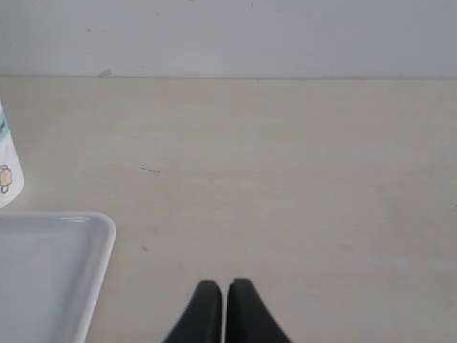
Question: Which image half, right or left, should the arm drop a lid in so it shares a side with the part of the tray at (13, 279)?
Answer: left

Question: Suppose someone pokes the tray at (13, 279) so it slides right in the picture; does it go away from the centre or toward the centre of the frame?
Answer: toward the centre

